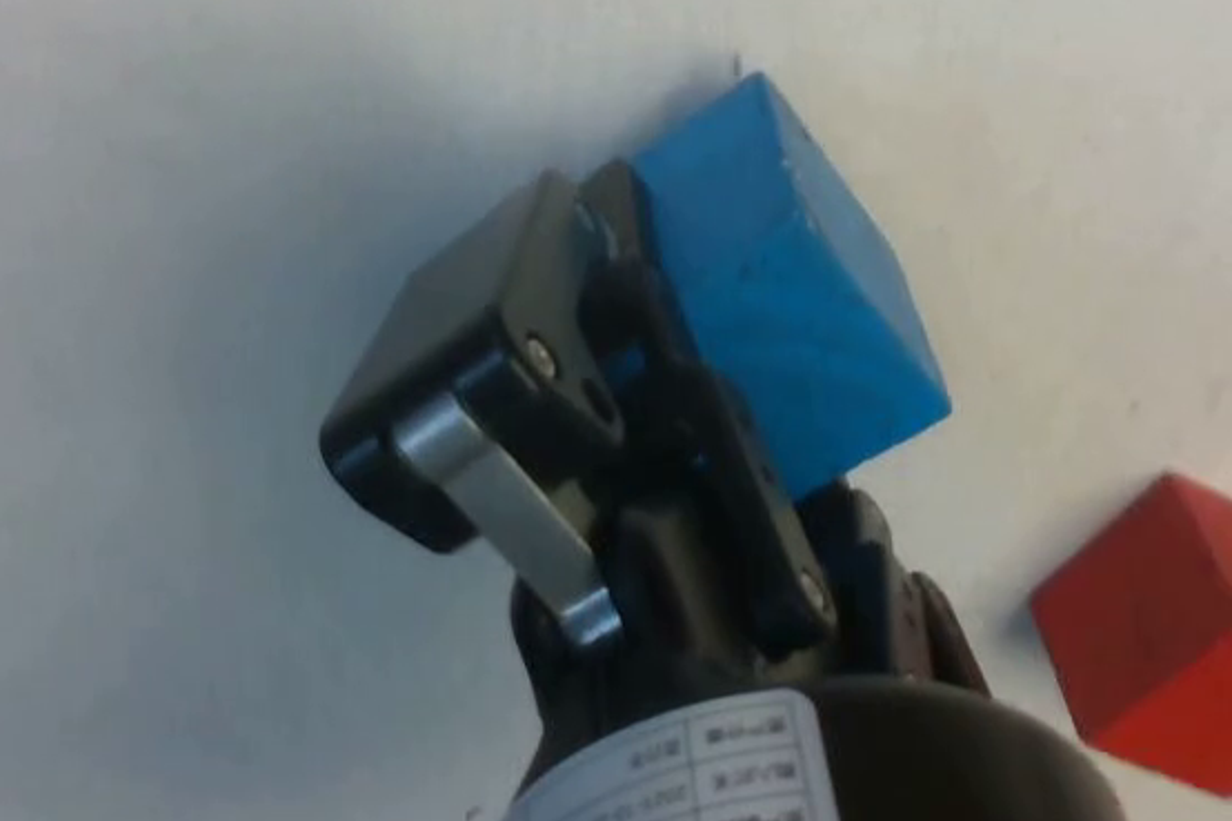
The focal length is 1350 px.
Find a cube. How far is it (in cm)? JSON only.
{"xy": [790, 308], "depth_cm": 22.4}
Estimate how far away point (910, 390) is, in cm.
23.7
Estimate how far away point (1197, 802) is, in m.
0.405
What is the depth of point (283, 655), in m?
0.377
